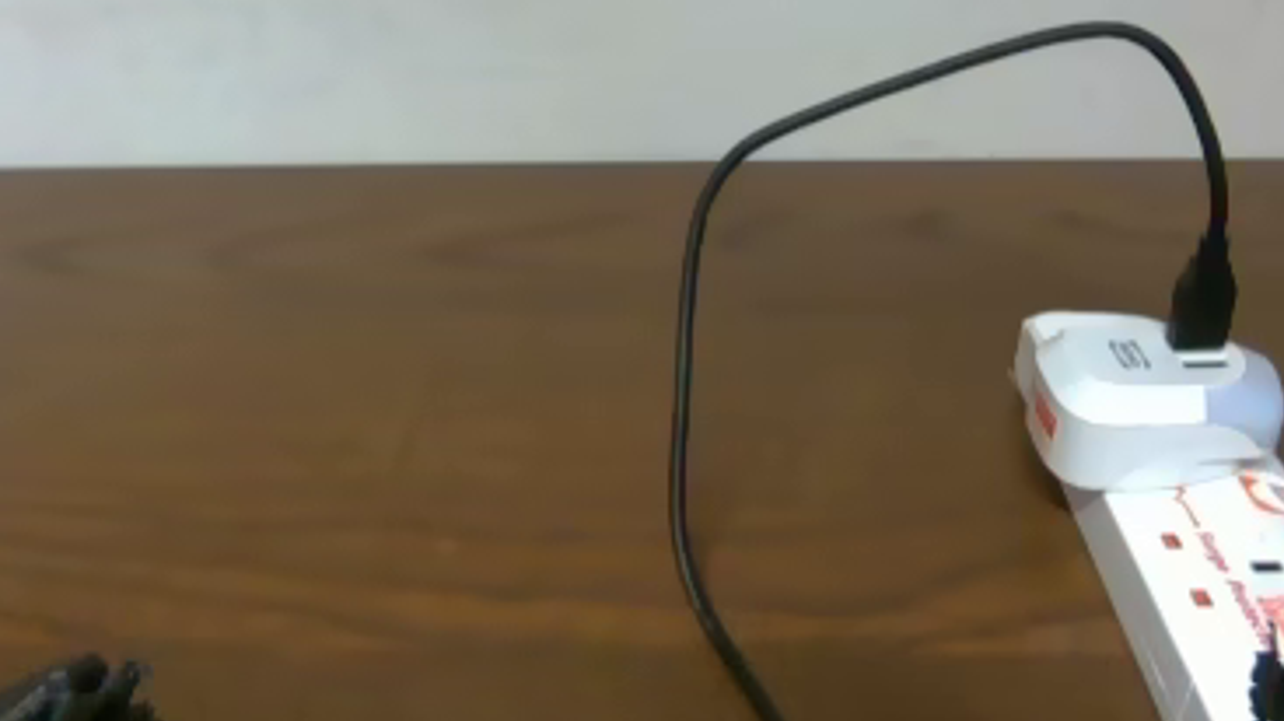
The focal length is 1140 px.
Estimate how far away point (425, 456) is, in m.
0.40
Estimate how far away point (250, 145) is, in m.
0.61
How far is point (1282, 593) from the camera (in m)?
0.30
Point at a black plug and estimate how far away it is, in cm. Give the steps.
Position in the image: (1201, 306)
Edge pixels: (1194, 351), (1216, 234)
Apparent size = √((1216 − 1194)² + (351 − 234)²) = 119 px
Physical size ≈ 3.6 cm
Depth = focal length × physical size / apparent size = 1140 × 3.6 / 119 = 34.5 cm
